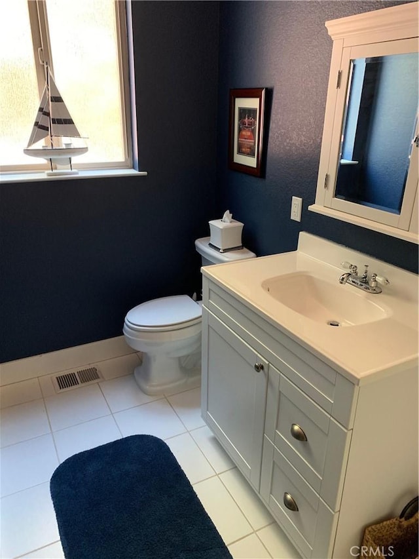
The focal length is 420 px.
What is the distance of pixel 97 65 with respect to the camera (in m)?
2.26

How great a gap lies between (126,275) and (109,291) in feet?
0.47

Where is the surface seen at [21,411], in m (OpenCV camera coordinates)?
(-0.99, 0.70, 2.23)

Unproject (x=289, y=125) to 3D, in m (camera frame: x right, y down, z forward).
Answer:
(0.37, -0.71, 1.94)

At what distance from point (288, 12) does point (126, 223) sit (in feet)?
4.41

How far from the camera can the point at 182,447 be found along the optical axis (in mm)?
2002

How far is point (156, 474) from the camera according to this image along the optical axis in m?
1.85

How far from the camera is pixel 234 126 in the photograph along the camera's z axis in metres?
2.32

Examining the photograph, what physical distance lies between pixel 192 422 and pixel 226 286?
0.92m

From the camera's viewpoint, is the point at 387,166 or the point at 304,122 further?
the point at 304,122

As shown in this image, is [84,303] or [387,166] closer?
[387,166]

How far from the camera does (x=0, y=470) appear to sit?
187 cm

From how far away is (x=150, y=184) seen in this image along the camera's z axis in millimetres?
2469

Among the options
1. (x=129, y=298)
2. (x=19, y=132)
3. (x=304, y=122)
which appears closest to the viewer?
(x=304, y=122)

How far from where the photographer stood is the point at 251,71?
84.4 inches

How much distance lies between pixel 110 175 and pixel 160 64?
2.15 ft

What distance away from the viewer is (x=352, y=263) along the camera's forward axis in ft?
5.59

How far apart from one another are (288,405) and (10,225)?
167 centimetres

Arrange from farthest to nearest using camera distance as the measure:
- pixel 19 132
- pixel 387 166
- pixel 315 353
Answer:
pixel 19 132
pixel 387 166
pixel 315 353

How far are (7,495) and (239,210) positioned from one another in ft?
5.89

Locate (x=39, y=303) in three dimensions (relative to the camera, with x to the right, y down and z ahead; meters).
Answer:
(-0.96, 0.14, 2.38)

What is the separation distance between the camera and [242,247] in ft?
7.97

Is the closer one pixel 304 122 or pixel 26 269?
pixel 304 122
